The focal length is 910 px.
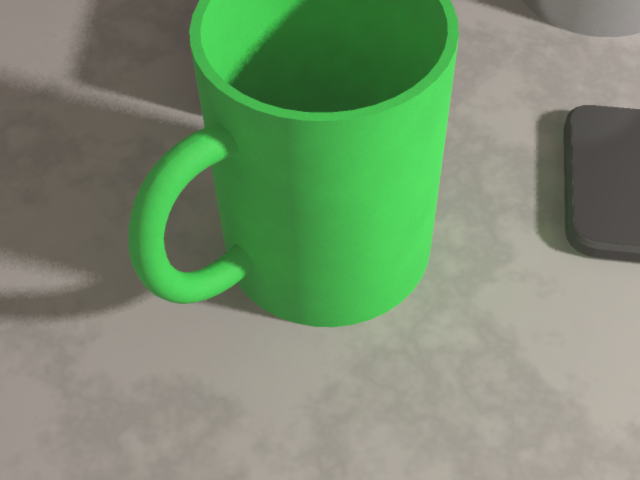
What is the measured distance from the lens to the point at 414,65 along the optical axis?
28.8 centimetres

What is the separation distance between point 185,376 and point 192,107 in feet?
0.409

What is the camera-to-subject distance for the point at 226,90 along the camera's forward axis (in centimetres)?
23.6

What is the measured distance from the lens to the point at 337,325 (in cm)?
30.7

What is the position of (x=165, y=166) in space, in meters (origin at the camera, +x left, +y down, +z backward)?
(0.041, -0.019, -0.239)

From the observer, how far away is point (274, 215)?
264 mm

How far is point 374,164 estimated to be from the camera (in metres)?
0.245

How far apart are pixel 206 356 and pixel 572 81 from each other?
0.193 metres

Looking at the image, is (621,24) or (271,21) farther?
(621,24)

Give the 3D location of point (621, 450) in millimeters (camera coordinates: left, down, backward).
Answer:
(-93, 65, -279)

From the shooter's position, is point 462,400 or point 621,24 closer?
point 462,400

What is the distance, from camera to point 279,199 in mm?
257

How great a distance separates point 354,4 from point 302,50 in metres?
0.026

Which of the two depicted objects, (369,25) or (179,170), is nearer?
(179,170)

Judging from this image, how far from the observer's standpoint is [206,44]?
261 mm

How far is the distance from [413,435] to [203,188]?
0.126 m

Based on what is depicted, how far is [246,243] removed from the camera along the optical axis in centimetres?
28.7
